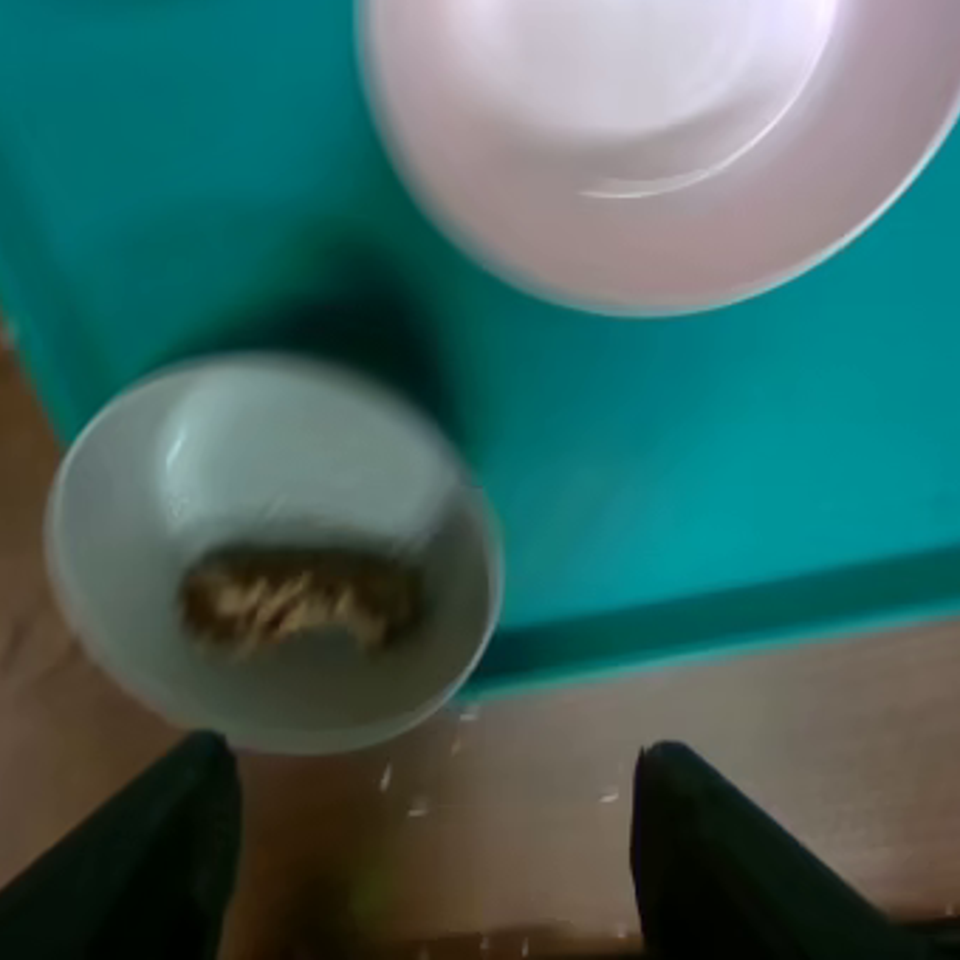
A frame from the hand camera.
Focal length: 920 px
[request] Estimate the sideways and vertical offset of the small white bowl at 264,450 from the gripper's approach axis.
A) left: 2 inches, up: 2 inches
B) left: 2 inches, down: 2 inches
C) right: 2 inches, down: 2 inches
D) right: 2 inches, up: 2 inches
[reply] B
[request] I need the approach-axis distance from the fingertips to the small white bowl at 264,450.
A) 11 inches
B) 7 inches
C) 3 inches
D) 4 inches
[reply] B
